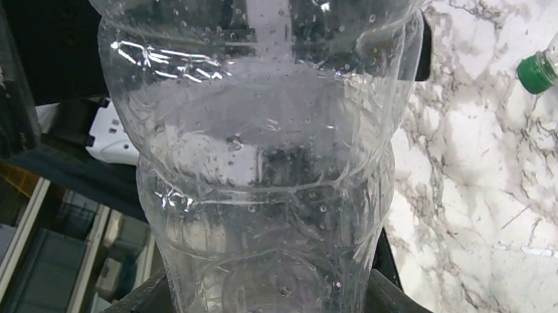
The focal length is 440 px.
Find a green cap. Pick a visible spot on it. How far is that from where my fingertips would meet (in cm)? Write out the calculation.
Where the fingertips would meet: at (269, 274), depth ≈ 14.9 cm
Green cap: at (539, 72), depth ≈ 35.7 cm
Ahead = object depth − fingertip depth = 35.7 − 14.9 = 20.8 cm
Right of the fingertips ≈ 21.3 cm
Down from the fingertips ≈ -14.1 cm
Total distance = √(ahead² + right² + down²) = √(20.8² + 21.3² + (-14.1)²) = 32.9 cm
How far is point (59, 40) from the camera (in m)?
0.13
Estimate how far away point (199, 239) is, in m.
0.10
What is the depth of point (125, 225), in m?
2.44
